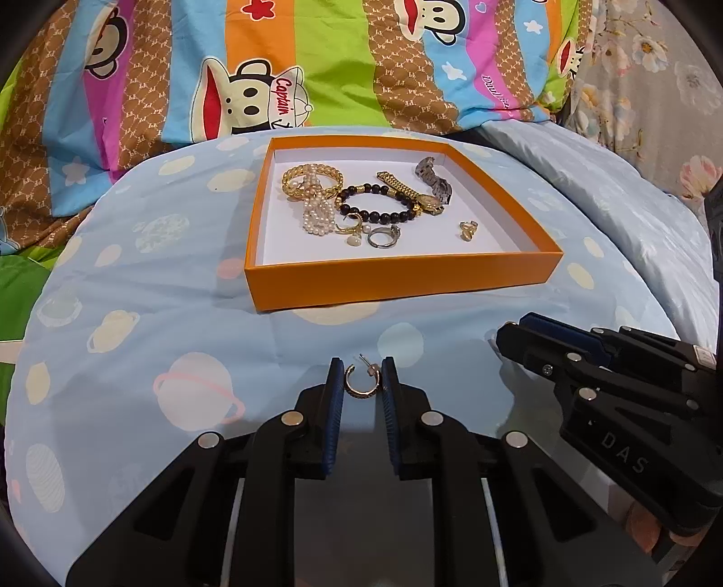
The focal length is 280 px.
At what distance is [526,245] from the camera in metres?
0.199

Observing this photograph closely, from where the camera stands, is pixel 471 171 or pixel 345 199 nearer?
pixel 345 199

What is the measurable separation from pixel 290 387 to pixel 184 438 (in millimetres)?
59

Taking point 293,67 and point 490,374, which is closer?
point 490,374

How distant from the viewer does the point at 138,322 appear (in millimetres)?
129

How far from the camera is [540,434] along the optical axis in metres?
0.109

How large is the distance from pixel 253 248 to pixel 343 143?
0.193m

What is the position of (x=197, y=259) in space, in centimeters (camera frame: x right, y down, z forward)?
(-11.3, -2.3, 16.7)

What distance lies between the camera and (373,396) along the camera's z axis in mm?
122

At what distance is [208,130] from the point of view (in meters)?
0.354

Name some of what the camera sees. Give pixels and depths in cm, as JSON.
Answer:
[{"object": "box", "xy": [402, 282], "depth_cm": 14.8}]

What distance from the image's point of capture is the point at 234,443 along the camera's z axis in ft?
0.234

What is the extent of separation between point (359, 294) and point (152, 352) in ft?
0.399

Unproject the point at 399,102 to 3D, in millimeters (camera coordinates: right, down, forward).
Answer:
(71, -356, 426)

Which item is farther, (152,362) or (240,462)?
(152,362)

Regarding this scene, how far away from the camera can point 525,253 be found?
0.499 ft

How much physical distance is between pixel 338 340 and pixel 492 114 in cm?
60.1

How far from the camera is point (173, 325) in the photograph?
0.433 feet
